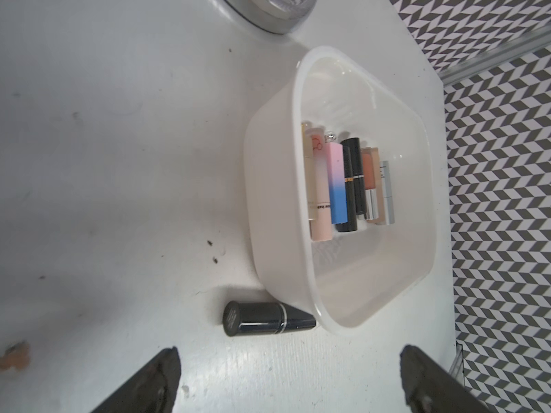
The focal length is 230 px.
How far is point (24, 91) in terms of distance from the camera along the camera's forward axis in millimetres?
106

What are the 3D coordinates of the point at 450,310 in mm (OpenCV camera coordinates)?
(457, 256, 581)

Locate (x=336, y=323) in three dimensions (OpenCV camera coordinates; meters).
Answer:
(0.035, 0.063, 0.129)

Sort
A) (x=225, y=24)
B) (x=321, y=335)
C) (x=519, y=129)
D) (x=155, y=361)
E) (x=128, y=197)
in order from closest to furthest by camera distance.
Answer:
1. (x=155, y=361)
2. (x=128, y=197)
3. (x=225, y=24)
4. (x=321, y=335)
5. (x=519, y=129)

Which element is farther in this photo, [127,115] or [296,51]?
[296,51]

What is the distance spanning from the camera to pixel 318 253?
0.232m

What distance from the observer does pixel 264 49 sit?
0.207 m

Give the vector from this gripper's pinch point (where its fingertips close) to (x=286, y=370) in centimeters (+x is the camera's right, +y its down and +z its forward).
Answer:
(0.7, 7.5, 9.8)

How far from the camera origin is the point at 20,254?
0.098 metres

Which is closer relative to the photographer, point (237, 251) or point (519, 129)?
point (237, 251)

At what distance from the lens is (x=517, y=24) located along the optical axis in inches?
20.05

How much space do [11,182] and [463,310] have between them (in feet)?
2.921

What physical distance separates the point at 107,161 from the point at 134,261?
0.051 m

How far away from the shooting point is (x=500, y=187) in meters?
0.594

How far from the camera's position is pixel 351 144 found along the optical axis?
0.857ft

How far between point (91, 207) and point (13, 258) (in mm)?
33

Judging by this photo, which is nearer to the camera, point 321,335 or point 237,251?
point 237,251

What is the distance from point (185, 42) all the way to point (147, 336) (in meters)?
0.171

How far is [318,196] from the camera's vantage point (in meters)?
0.213

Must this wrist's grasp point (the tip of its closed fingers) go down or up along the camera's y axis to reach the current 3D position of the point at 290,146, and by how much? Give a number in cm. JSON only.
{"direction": "up", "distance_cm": 8.7}

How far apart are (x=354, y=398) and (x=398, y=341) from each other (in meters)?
0.139

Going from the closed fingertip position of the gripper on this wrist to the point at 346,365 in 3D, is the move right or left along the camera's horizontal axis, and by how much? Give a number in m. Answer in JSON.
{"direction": "right", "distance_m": 0.079}

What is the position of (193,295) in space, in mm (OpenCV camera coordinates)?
(-52, 54, 144)

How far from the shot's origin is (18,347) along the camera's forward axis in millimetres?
94

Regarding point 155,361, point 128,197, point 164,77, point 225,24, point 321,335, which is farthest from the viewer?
point 321,335

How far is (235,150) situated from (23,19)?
0.363 feet

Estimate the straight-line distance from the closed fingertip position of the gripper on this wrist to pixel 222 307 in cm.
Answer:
7.6
